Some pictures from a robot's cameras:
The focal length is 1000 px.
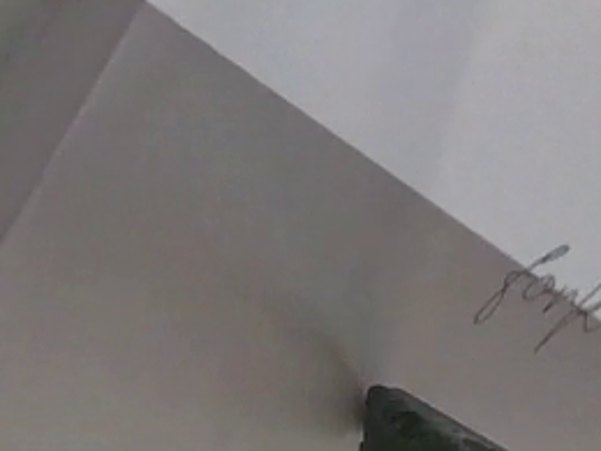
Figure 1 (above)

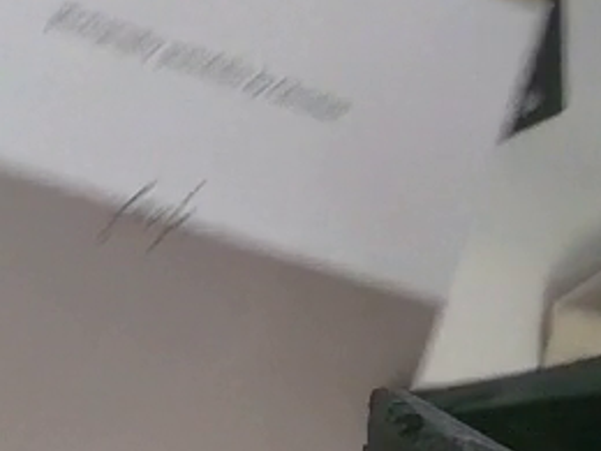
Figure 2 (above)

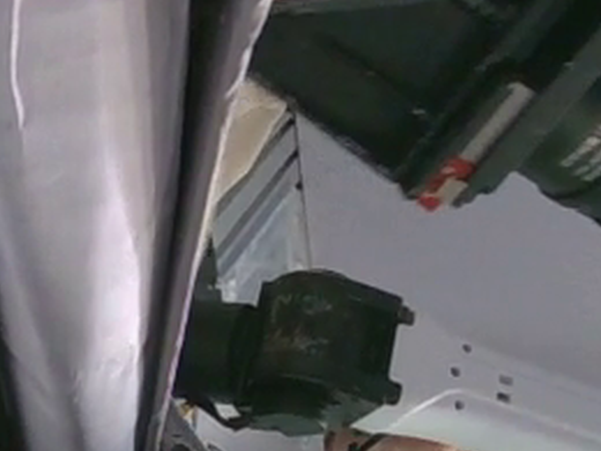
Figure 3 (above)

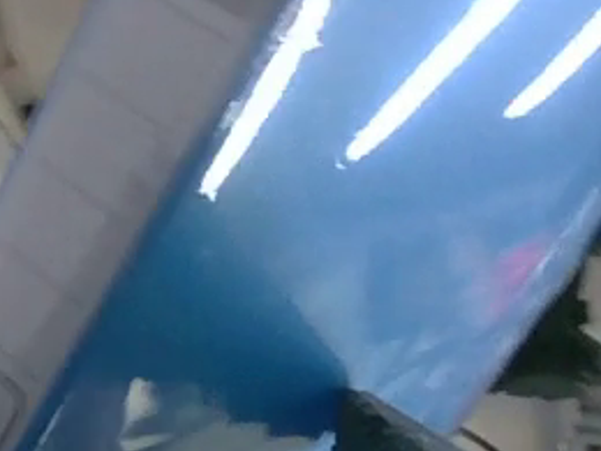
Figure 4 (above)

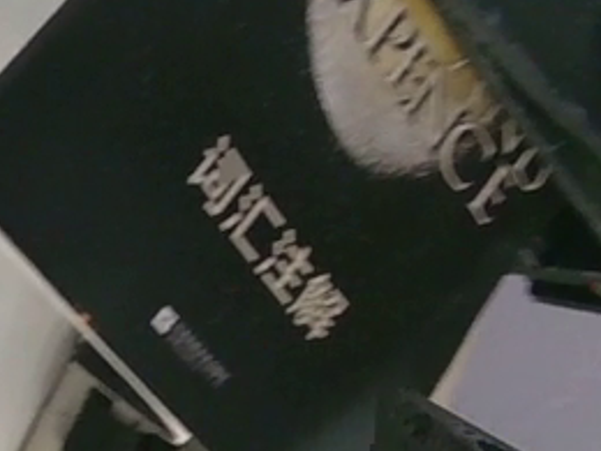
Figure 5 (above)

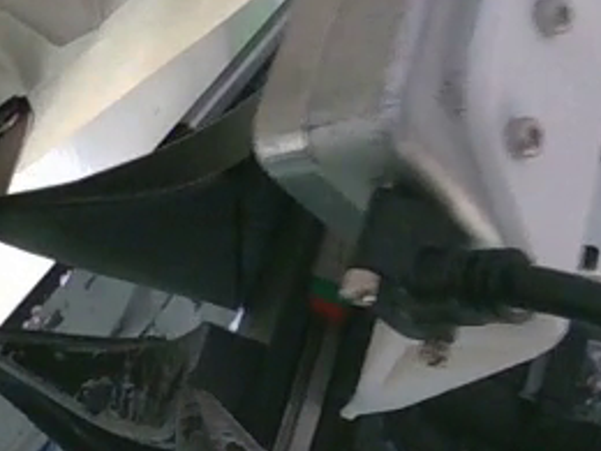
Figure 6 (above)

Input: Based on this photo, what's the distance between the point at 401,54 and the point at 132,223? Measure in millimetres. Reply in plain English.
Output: I'd say 124 mm.
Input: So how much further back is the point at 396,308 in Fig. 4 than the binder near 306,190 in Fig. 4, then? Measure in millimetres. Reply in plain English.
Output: It's 31 mm farther away.
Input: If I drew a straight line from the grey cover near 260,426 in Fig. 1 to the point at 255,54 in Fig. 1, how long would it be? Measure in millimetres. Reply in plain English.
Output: Close to 57 mm.
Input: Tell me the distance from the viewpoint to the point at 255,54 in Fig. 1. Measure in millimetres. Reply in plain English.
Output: Looks like 139 mm.
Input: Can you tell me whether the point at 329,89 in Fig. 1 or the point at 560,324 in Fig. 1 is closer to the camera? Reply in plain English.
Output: The point at 329,89 in Fig. 1 sits closer.
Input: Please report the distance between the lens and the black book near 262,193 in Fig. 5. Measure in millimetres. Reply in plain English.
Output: Close to 161 mm.
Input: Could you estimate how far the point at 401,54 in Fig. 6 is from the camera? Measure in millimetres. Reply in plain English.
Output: The depth is 130 mm.
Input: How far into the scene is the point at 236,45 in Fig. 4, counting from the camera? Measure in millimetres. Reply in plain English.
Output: Estimated at 98 mm.
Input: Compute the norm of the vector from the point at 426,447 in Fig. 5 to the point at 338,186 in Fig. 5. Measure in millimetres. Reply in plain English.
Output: Around 56 mm, point to point.
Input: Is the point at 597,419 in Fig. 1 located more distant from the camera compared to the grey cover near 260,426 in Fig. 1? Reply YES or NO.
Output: YES.
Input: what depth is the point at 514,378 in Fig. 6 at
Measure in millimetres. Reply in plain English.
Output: Around 206 mm.
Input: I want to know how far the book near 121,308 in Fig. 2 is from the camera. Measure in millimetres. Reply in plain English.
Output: Approximately 271 mm.
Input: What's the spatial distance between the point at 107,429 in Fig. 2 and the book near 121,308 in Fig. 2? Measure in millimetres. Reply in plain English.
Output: My estimate is 35 mm.
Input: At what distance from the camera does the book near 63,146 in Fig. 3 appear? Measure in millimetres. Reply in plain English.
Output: Approximately 78 mm.
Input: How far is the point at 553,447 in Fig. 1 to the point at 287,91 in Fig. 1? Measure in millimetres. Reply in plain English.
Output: About 81 mm, straight-line.
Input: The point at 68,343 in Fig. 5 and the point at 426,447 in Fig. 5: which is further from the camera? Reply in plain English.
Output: The point at 68,343 in Fig. 5 is further away.
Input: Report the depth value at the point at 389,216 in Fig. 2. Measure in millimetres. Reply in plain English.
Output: 298 mm or so.
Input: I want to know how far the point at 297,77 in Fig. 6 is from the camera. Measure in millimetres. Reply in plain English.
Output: About 141 mm.
